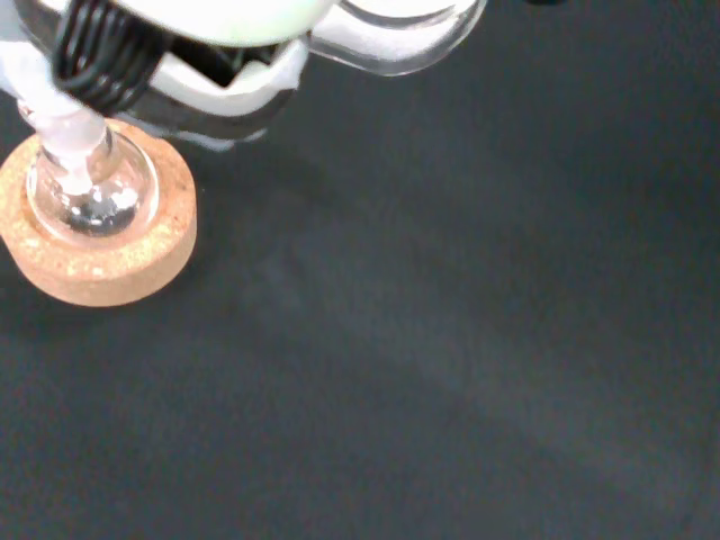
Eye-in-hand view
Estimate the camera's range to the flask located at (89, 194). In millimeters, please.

270

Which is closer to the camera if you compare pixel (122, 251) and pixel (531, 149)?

pixel (122, 251)

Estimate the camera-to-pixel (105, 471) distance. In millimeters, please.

267

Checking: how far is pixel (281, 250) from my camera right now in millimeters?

324

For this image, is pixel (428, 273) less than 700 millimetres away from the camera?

yes

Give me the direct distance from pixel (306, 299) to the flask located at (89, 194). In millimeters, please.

102

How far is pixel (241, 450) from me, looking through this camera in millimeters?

281

